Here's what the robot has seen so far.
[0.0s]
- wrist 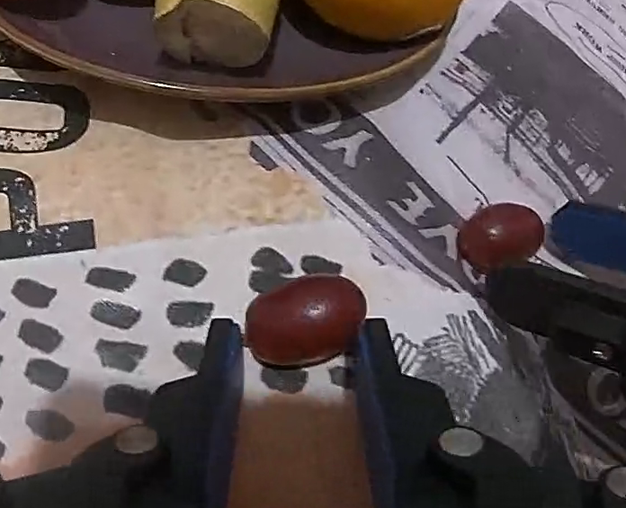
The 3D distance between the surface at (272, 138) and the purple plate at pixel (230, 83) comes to 2 centimeters.
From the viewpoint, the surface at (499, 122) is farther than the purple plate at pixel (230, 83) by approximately 4 centimeters.
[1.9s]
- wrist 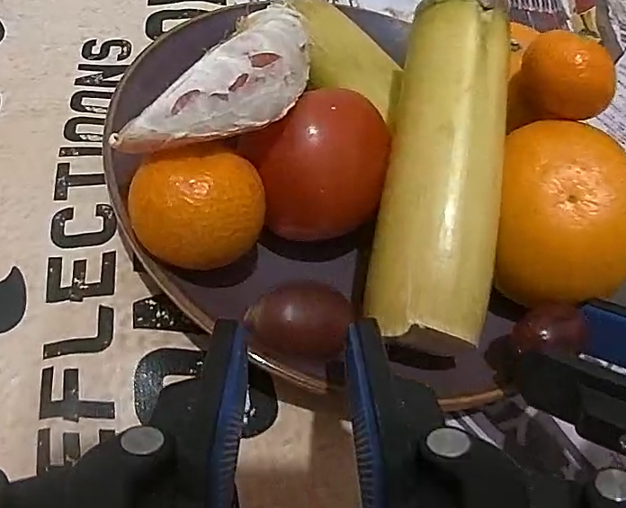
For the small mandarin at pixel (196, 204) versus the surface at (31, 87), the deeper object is the surface at (31, 87).
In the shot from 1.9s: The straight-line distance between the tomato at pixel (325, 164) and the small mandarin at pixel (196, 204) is 4 centimeters.
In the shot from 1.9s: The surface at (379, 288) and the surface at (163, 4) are 19 centimeters apart.
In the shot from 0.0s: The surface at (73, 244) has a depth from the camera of 13 centimeters.
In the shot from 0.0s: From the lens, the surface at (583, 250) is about 15 centimeters away.
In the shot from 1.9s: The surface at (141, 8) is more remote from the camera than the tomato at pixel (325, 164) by 9 centimeters.
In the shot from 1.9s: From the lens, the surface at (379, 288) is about 14 centimeters away.
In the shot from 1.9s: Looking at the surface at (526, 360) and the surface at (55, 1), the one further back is the surface at (55, 1).
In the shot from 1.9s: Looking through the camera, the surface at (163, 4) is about 25 centimeters away.
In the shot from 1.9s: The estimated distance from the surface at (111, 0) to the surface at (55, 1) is 3 centimeters.
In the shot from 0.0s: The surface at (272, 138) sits 16 centimeters from the camera.
